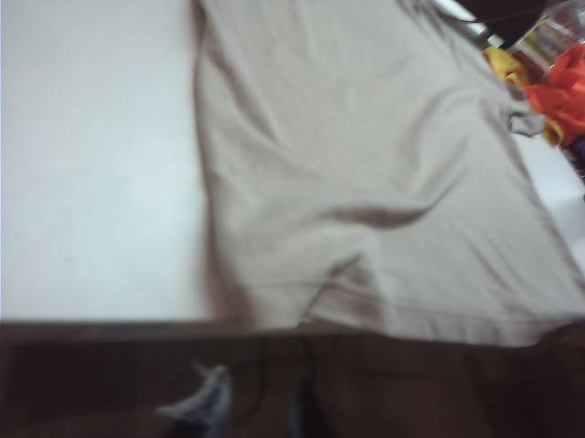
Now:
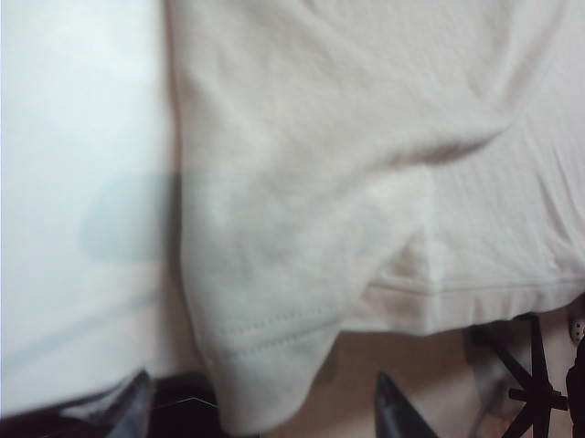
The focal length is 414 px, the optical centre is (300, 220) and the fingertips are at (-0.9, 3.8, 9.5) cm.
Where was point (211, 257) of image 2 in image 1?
[233, 244]
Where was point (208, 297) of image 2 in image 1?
[232, 262]
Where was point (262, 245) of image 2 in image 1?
[260, 242]
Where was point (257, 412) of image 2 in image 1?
[264, 317]
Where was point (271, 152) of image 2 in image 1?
[261, 204]
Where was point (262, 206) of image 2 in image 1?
[259, 225]
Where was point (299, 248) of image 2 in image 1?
[281, 247]
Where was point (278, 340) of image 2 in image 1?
[273, 285]
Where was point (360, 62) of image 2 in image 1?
[311, 170]
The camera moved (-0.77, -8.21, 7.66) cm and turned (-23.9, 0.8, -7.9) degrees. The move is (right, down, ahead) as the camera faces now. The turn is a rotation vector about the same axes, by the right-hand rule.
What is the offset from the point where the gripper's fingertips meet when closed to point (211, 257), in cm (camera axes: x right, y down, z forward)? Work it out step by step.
Same point in image 1: (233, 244)
Lens distortion: small
Corrected for the turn = (233, 244) rotated by (23.9, -0.8, 7.9) degrees = (232, 54)
Shift in y = 54 − 257 = -203 px
Pixels from centre = 54 − 220 = -166 px
Depth = (focal length × move down − pixels from centre × move ahead) ÷ shift = (414 × (-8.21) − (-166) × 7.66) ÷ (-203) = (-3398.94 − (-1271.56)) ÷ (-203) = -2127.38 ÷ (-203) = 10.5 cm
Right of the camera = (x − centre x) × depth ÷ focal length = (211 − 300) × 10.5 ÷ 414 = -2.3 cm
Down from the camera = (y − centre y) × depth ÷ focal length = (257 − 220) × 10.5 ÷ 414 = 0.9 cm
Offset = (right, down, depth) − fingertips = (-2.3, 0.9, 10.5) − (-0.9, 3.8, 9.5) = (-1.4, -2.9, 1.0) cm
Between the fingers? no
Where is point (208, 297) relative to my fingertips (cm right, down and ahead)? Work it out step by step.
Same point in image 1: (232, 262)
Lens distortion: small
Corrected for the turn = (232, 262) rotated by (23.9, -0.8, 7.9) degrees = (229, 74)
Shift in y = 74 − 297 = -223 px
Pixels from centre = 74 − 220 = -146 px
Depth = (focal length × move down − pixels from centre × move ahead) ÷ shift = (414 × (-8.21) − (-146) × 7.66) ÷ (-223) = (-3398.94 − (-1118.36)) ÷ (-223) = -2280.58 ÷ (-223) = 10.2 cm
Right of the camera = (x − centre x) × depth ÷ focal length = (208 − 300) × 10.2 ÷ 414 = -2.3 cm
Down from the camera = (y − centre y) × depth ÷ focal length = (297 − 220) × 10.2 ÷ 414 = 1.9 cm
Offset = (right, down, depth) − fingertips = (-2.3, 1.9, 10.2) − (-0.9, 3.8, 9.5) = (-1.4, -1.9, 0.7) cm
Between the fingers? no
